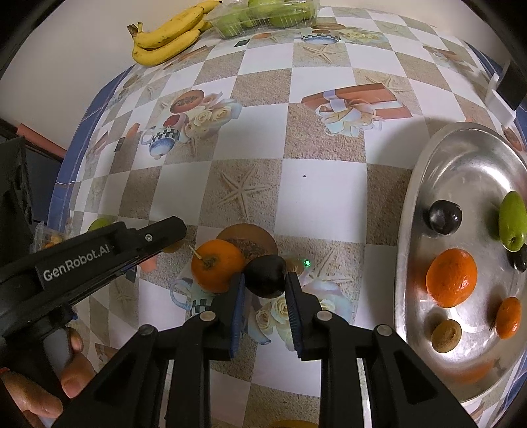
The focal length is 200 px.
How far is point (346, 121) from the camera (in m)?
0.146
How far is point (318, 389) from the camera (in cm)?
11.4
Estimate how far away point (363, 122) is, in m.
0.141
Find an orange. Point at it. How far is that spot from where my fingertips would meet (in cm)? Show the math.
Where the fingertips would meet: pixel (264, 282), depth ~ 12.9 cm
Orange: pixel (222, 259), depth ~ 12.7 cm
Ahead = object depth - fingertip depth = 12.7 - 12.9 = -0.2 cm
Right of the fingertips ~ -2.7 cm
Down from the fingertips ~ -1.6 cm
Distance = sqrt(ahead**2 + right**2 + down**2) = sqrt((-0.2)**2 + (-2.7)**2 + (-1.6)**2) = 3.1 cm
